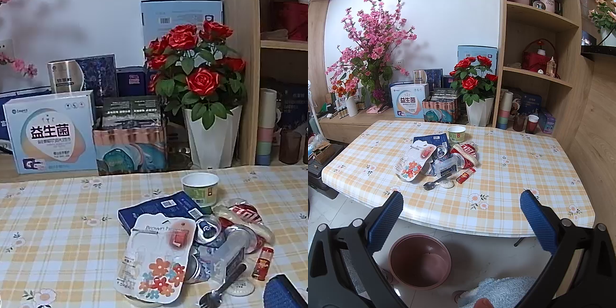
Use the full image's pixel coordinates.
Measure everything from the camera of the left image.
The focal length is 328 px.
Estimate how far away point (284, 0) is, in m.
0.909
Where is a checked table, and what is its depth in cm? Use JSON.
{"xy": [51, 235], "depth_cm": 67.3}
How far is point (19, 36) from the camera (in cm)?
108.9
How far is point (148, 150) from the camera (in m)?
0.889
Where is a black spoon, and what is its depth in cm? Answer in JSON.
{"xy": [219, 291], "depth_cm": 48.0}
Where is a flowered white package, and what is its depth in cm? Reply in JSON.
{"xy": [156, 259], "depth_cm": 52.2}
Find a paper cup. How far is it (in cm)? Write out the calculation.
Position in the image: (201, 186)
Endpoints: (184, 191), (217, 194)
Apparent size = sqrt((217 - 184)**2 + (194 - 191)**2) = 33 px
Actual size ~ 7.4 cm
Depth = focal length * actual size / apparent size = 328 * 7.4 / 33 = 73.6 cm
